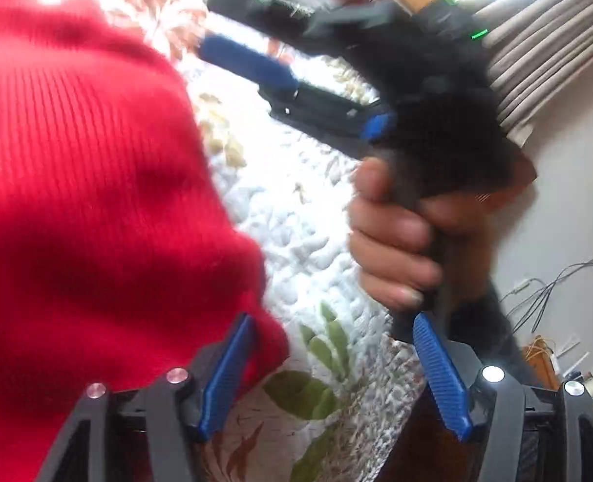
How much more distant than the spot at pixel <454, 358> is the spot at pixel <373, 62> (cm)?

Looks like 2 cm.

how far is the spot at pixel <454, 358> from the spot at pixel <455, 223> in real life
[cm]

The distance is about 8 cm.

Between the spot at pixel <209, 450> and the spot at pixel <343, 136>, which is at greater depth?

The spot at pixel <343, 136> lies farther out.

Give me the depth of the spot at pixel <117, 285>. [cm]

Around 10 cm.

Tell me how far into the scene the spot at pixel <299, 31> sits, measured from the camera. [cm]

Around 10 cm.

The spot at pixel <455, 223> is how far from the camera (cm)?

Looks like 14 cm.

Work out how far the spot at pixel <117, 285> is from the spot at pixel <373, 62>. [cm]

It comes to 13 cm.

